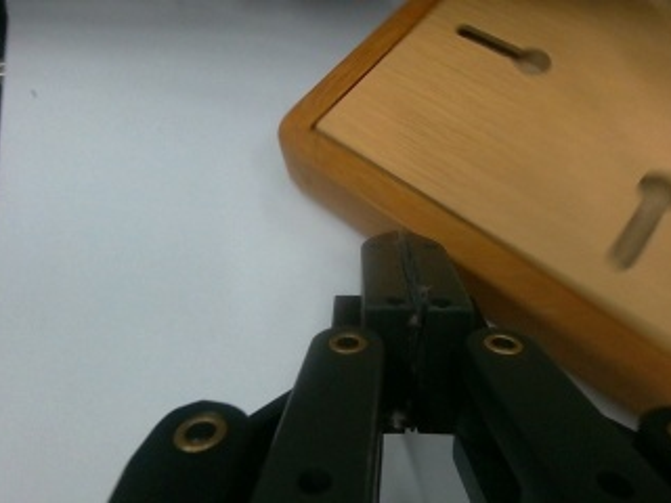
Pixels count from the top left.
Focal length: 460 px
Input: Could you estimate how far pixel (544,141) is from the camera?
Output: 0.140 m.
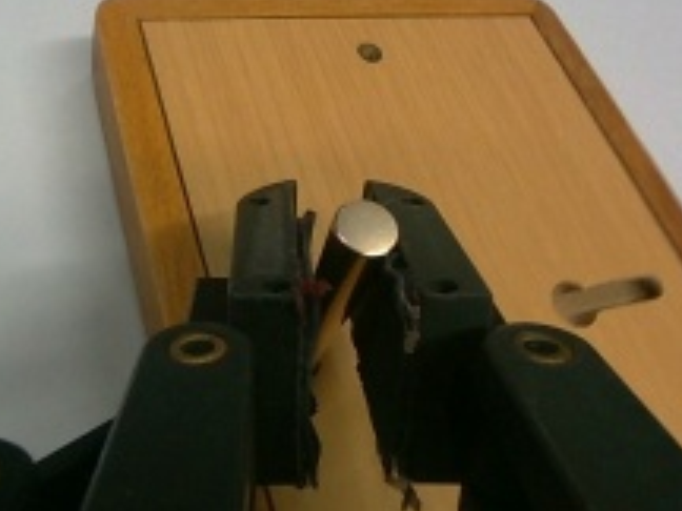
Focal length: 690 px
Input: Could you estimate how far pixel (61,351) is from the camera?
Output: 0.121 m.
